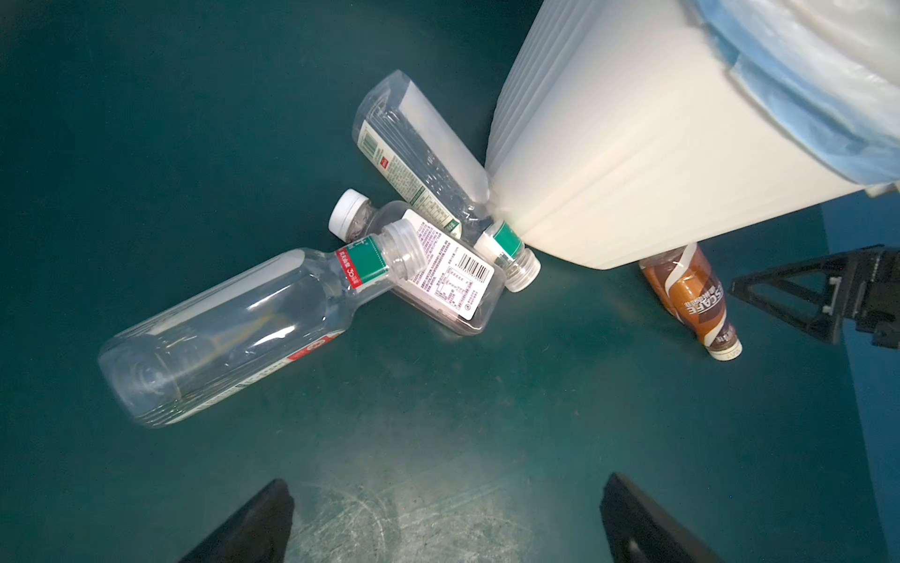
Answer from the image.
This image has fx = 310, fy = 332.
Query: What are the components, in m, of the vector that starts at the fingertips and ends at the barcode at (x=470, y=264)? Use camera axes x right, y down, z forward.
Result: 0.025, -0.087, 0.183
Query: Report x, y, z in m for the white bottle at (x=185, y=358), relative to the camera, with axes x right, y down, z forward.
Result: -0.149, 0.026, 0.181
